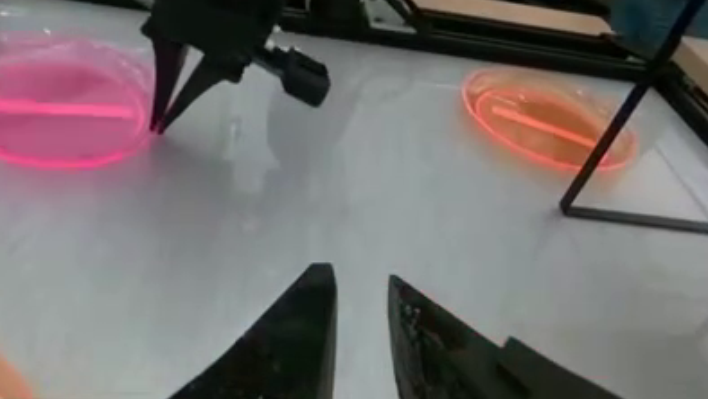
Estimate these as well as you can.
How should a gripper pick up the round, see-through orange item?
Grasp it gently by its rim and keep it level, since it looks thin and could tip or slip.
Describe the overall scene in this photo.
A pale, smooth work surface is seen from above, with a pair of dark gripper jaws reaching in from the bottom edge. Another black gripper is at the upper left beside a bright pink, round translucent item, and a similar orange one lies at the upper right. Black frame bars run along the top and right side.
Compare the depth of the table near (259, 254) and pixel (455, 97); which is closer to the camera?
the table near (259, 254)
